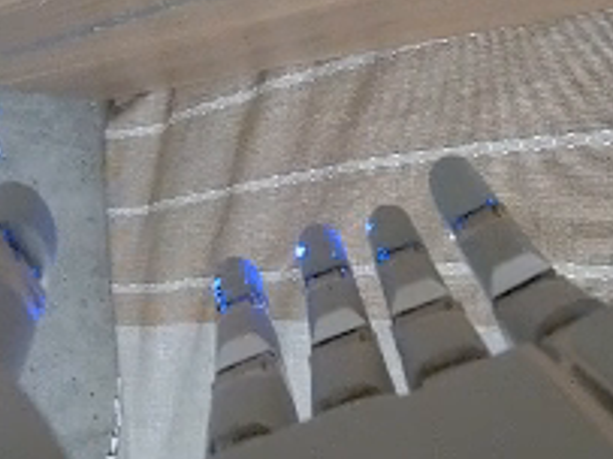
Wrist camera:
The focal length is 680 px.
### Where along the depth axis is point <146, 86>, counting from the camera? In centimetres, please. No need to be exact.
About 95 cm.

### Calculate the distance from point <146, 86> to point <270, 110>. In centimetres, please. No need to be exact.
Somewhere around 22 cm.

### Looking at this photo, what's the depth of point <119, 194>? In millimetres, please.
I'd say 1061 mm.

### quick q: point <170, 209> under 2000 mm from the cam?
yes

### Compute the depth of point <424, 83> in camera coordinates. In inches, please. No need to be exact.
Roughly 28 in.

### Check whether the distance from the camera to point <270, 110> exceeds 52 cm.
yes

